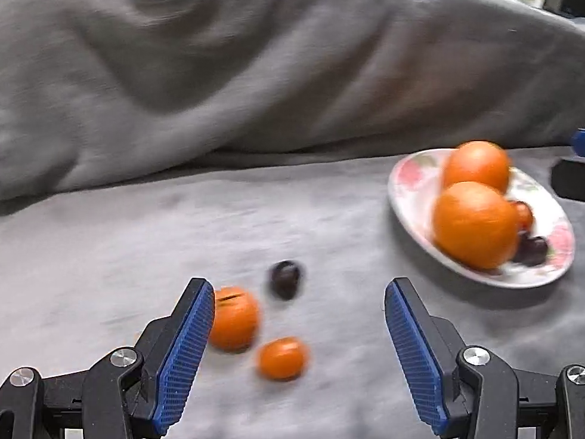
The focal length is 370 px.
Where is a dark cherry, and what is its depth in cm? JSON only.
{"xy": [285, 279], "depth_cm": 23.3}
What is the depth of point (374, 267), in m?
0.265
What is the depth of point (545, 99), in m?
0.406
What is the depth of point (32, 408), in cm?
5.3
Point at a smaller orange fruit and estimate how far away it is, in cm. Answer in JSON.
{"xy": [281, 359], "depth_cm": 18.6}
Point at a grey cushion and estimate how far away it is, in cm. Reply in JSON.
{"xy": [80, 248], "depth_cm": 24.8}
